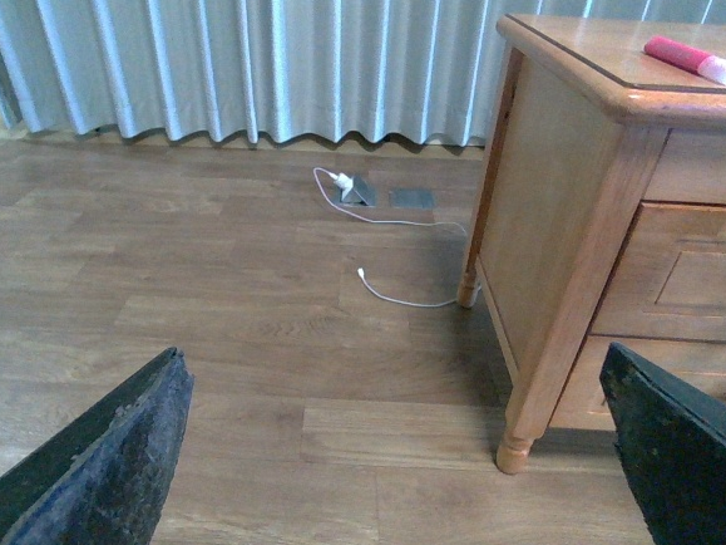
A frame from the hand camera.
Measure how far the drawer at (699,170) is from the gripper's fingertips.
[A] 90.1 centimetres
[B] 43.5 centimetres
Answer:
B
